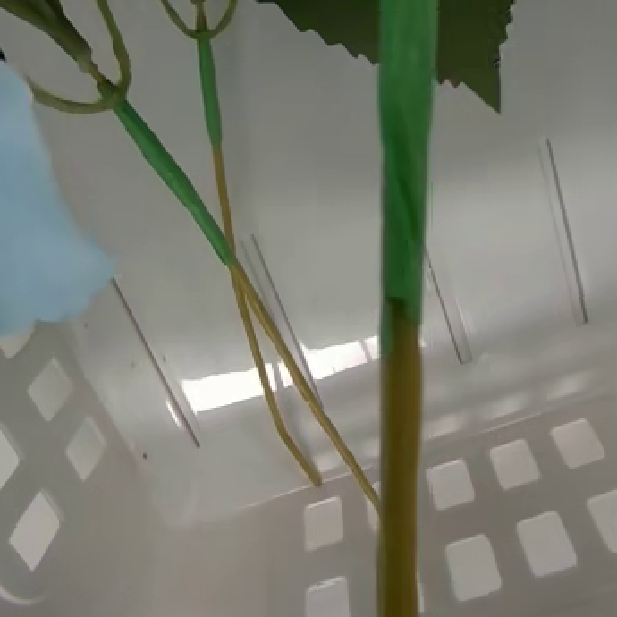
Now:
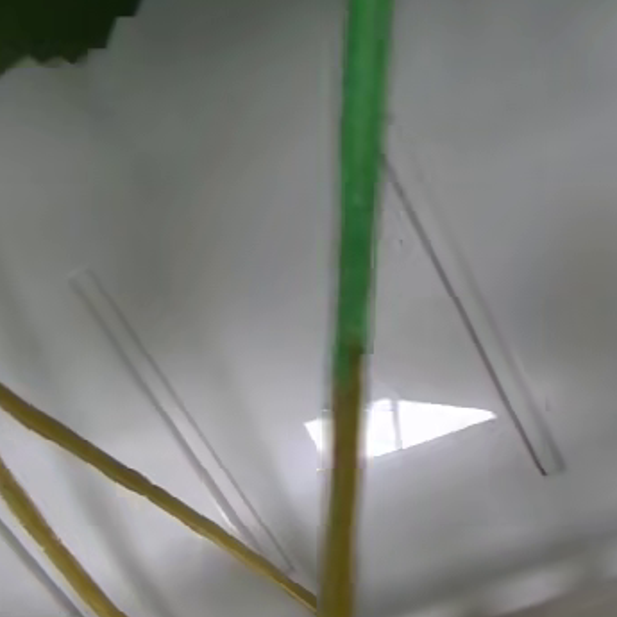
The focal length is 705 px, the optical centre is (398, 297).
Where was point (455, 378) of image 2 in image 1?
[425, 310]
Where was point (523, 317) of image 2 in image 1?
[462, 283]
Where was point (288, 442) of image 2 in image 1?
[335, 336]
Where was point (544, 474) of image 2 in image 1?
[461, 363]
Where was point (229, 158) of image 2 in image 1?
[338, 191]
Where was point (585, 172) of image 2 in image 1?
[500, 219]
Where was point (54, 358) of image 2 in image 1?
[220, 279]
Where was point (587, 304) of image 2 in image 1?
[493, 280]
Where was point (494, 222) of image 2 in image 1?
[456, 237]
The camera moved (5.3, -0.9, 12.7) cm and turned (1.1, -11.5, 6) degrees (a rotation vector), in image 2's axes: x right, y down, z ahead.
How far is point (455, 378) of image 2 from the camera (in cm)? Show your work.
In image 1: (425, 310)
Lens distortion: small
Without the rotation = (425, 310) rotated by (-1.1, 11.5, -6) degrees = (572, 314)
Shift in x = 572 - 455 = 117 px
Pixels from centre = 572 - 398 = 174 px
Depth = (focal length * move right - pixels from centre * move ahead) / shift = (705 * 5.3 - 174 * 12.7) / 117 = (3736.5 - 2209.8) / 117 = 1526.7 / 117 = 13.0 cm
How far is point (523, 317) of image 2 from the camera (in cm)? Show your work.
In image 1: (462, 283)
Lens distortion: small
Without the rotation = (462, 283) rotated by (-1.1, 11.5, -6) degrees = (608, 282)
Shift in x = 608 - 523 = 85 px
Pixels from centre = 608 - 398 = 210 px
Depth = (focal length * move right - pixels from centre * move ahead) / shift = (705 * 5.3 - 210 * 12.7) / 85 = (3736.5 - 2667) / 85 = 1069.5 / 85 = 12.6 cm
